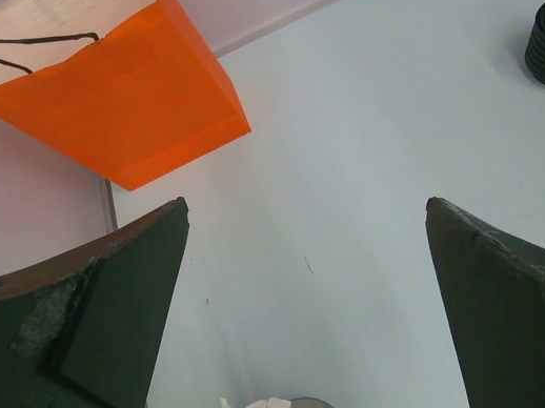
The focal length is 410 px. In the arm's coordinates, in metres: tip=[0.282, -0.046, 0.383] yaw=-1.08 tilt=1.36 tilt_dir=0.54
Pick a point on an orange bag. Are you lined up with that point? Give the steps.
Orange bag: at (136, 102)
Where the gripper would land if lowered vertically: (386, 316)
Error right in the picture ~ -0.249 m
Error up in the picture ~ 0.220 m
Picture right, in the arm's axes = (cos(yaw), sin(yaw)) = (cos(-1.08), sin(-1.08)) = (0.471, -0.882)
Picture up, in the arm's axes = (-sin(yaw), cos(yaw)) = (0.882, 0.471)
Move = error right * picture right + error up * picture up = -0.249 * (0.471, -0.882) + 0.220 * (0.882, 0.471) = (0.077, 0.323) m
New position = tip + move = (0.282, -0.046) + (0.077, 0.323) = (0.359, 0.277) m
Length of the move = sqrt(0.077**2 + 0.323**2) = 0.332 m
Lined up (within 0.02 m)? 0.332 >= 0.02, so no
